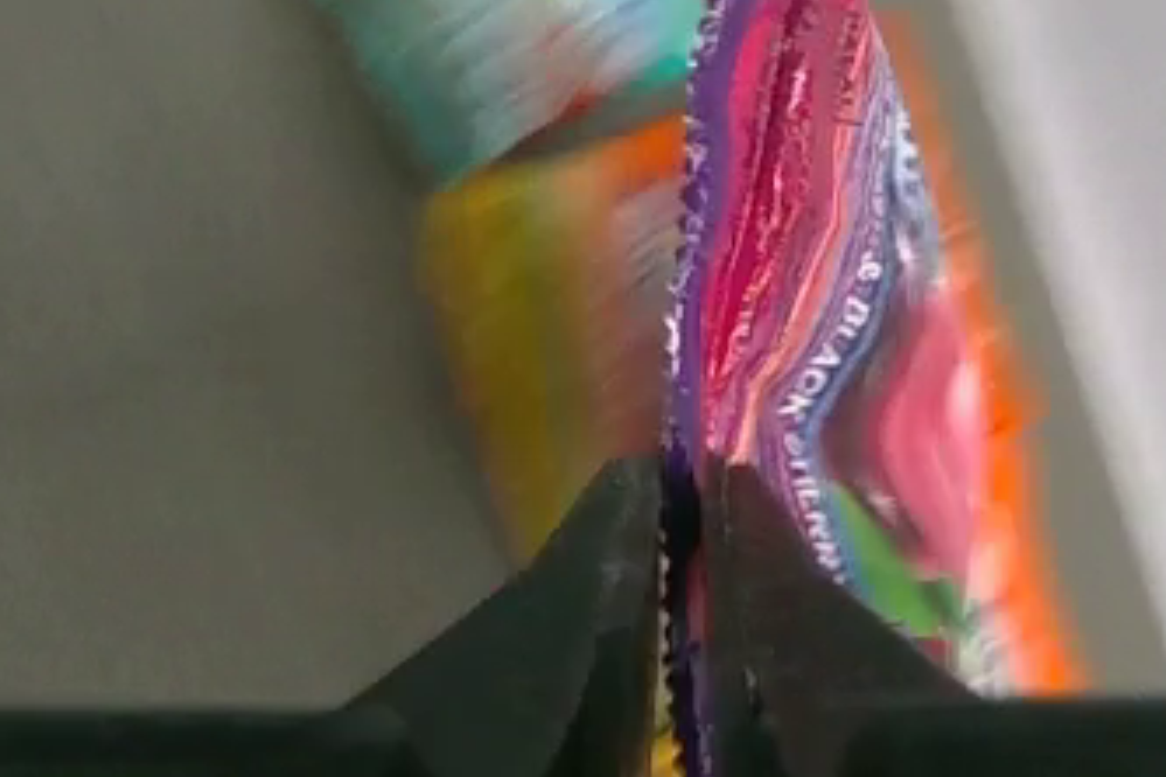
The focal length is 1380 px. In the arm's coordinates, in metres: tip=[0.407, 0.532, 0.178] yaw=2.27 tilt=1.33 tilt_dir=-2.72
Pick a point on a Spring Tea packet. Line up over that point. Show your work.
Spring Tea packet: pixel (842, 365)
Going straight down, the gripper lands at: (104, 600)
Offset right in the picture ≈ 0.024 m
Offset up in the picture ≈ 0.018 m
Picture right, in the arm's axes = (cos(yaw), sin(yaw)) = (cos(2.27), sin(2.27)) = (-0.644, 0.765)
Picture up, in the arm's axes = (-sin(yaw), cos(yaw)) = (-0.765, -0.644)
Move = offset right × picture right + offset up × picture up = 0.024 × (-0.644, 0.765) + 0.018 × (-0.765, -0.644) = (-0.029, 0.007) m
New position = tip + move = (0.407, 0.532) + (-0.029, 0.007) = (0.378, 0.539) m
Distance to move = √((-0.029)² + 0.007²) = 0.030 m
Lined up already (within 0.02 m)? 0.030 ≥ 0.02, so no
